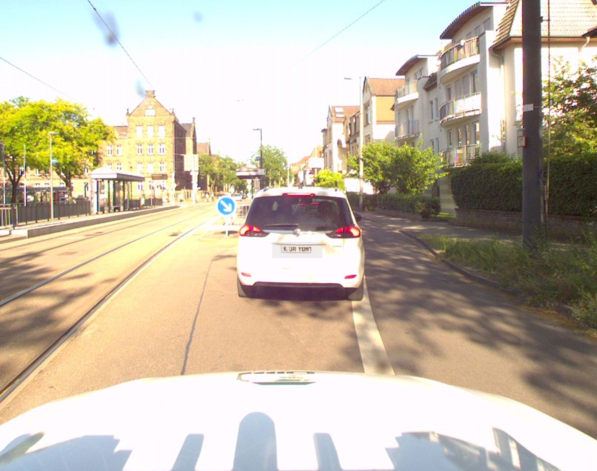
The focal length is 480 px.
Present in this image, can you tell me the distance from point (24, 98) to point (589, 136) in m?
59.2

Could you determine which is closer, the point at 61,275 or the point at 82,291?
the point at 82,291

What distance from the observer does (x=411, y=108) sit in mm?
36799

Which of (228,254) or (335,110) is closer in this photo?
(228,254)

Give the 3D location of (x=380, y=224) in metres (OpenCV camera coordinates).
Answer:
(3.70, -0.56, 22.33)

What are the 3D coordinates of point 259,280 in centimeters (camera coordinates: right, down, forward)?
(-54, 58, 646)

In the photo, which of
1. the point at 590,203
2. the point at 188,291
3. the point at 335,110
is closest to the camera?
the point at 188,291

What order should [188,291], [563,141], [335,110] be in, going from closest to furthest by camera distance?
1. [188,291]
2. [563,141]
3. [335,110]

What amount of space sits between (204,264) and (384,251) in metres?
4.86

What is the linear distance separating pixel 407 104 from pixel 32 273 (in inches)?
1309

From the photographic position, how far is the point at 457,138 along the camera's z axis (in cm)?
2896

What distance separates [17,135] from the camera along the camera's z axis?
50.4 m

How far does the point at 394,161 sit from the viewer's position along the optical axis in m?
30.1

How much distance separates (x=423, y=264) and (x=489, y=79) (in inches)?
710

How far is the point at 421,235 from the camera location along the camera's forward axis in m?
15.8

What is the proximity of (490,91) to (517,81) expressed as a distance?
145cm

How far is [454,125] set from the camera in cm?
2916

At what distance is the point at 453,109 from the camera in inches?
1075

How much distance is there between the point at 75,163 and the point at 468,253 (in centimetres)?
5158

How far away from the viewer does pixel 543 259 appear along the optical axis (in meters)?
7.61

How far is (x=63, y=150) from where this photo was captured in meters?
49.3

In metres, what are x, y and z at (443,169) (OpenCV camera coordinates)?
(9.28, -4.30, 31.20)

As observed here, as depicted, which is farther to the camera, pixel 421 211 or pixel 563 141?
pixel 421 211
